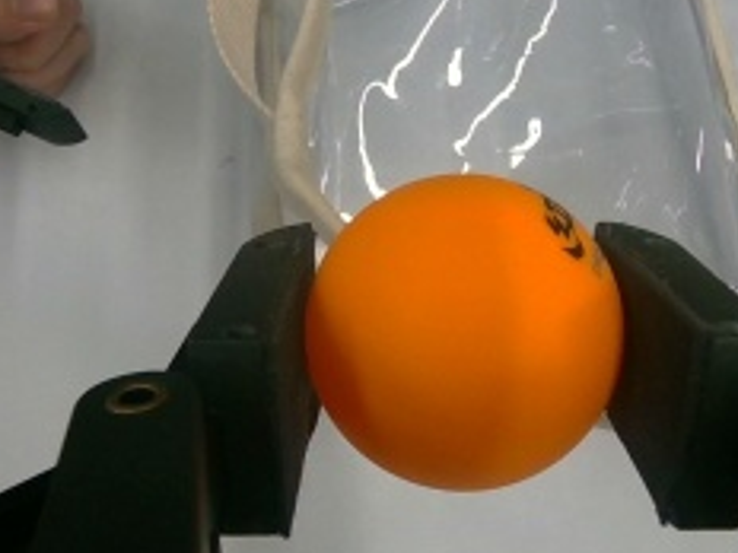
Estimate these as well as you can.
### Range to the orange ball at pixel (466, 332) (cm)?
8.2 cm.

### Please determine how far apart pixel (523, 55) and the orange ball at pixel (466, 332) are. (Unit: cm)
32.0 cm.

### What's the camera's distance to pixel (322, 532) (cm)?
31.3 cm.

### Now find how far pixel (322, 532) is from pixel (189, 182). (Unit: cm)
18.5 cm.

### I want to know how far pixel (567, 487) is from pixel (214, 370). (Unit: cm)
27.2 cm.

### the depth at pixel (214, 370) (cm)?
7.7 cm.

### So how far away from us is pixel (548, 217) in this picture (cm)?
9.2 cm.

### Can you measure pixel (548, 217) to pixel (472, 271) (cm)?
1.5 cm.

